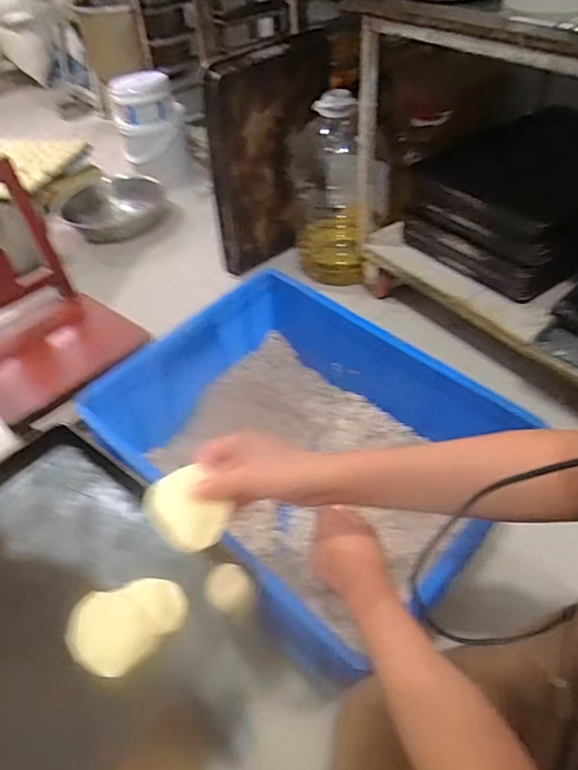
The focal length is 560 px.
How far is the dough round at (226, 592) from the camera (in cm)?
59.3
